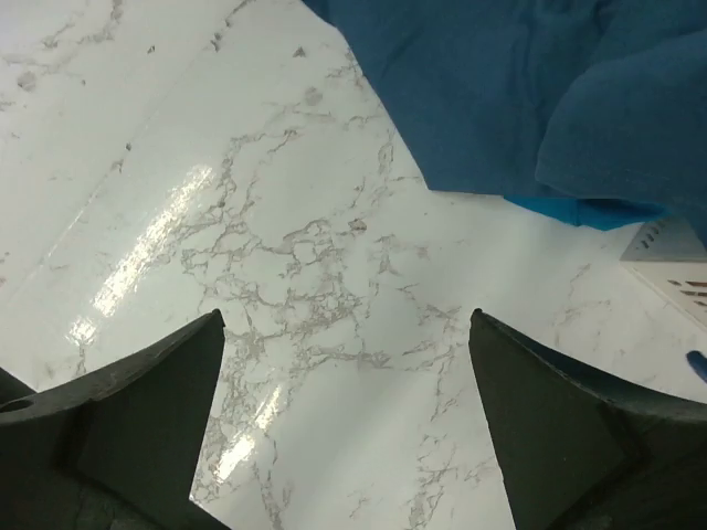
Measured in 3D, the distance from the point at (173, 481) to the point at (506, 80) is 0.28 m.
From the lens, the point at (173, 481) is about 0.11 m away.
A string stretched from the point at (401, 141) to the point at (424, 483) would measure 0.25 m.
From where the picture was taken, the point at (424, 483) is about 0.32 m away.
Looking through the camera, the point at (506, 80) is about 0.27 m away.
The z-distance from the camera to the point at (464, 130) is 0.29 m.
